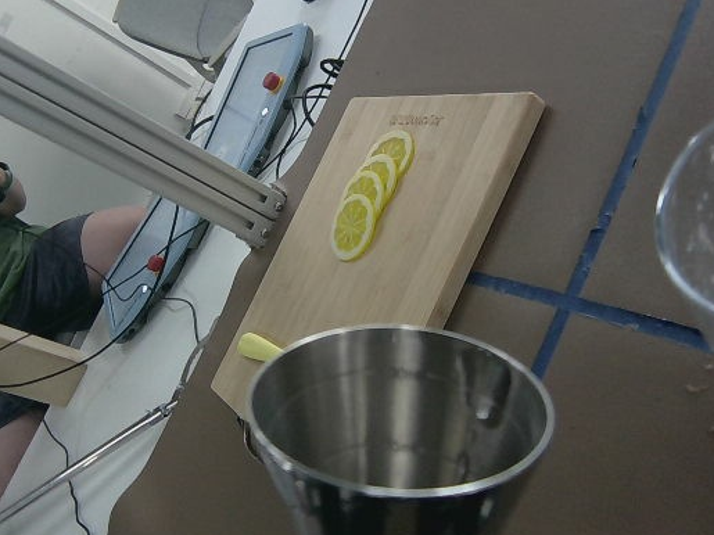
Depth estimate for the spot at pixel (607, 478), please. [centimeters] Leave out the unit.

34

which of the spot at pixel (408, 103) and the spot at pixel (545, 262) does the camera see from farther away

spot at pixel (408, 103)

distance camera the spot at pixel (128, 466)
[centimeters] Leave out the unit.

95

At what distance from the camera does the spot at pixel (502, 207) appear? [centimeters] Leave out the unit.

47

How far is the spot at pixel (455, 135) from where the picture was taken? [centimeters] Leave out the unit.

52

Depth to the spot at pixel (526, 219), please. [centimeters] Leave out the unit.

45

